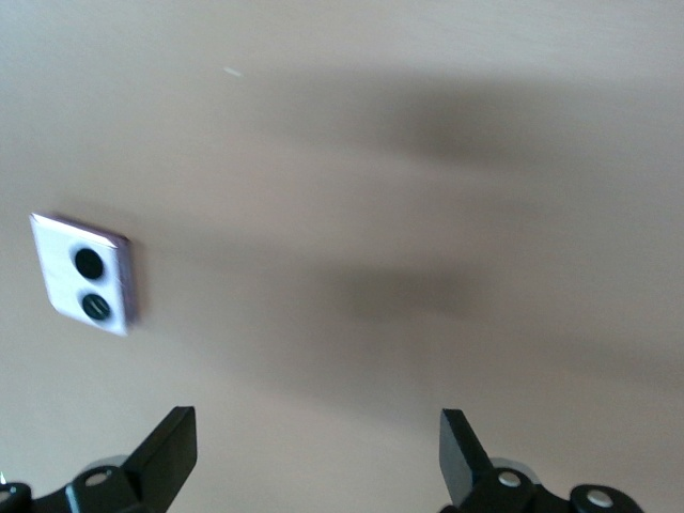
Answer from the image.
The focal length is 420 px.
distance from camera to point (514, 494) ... 9.8 centimetres
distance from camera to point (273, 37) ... 21.2 centimetres
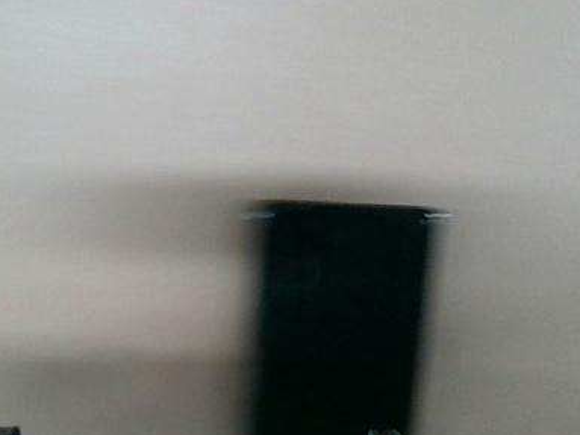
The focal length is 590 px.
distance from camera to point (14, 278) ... 22.8 centimetres
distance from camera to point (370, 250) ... 22.3 centimetres
